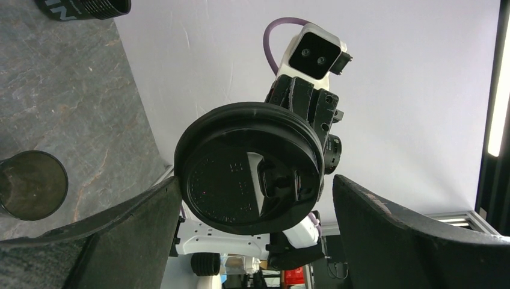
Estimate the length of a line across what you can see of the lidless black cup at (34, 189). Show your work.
Physical size ~ 8.9 cm
Endpoints: (34, 150), (34, 220)
Size in pixels = 220 - 150 = 70 px
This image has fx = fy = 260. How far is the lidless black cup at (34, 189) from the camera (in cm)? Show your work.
Distance = focal length * physical size / size in pixels = 260 * 8.9 / 70 = 33.1 cm
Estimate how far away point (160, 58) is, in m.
0.729
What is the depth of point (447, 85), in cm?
68.9
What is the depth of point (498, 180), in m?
2.178
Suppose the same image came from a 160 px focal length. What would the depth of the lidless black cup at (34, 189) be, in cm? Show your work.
Distance = focal length * physical size / size in pixels = 160 * 8.9 / 70 = 20.3 cm
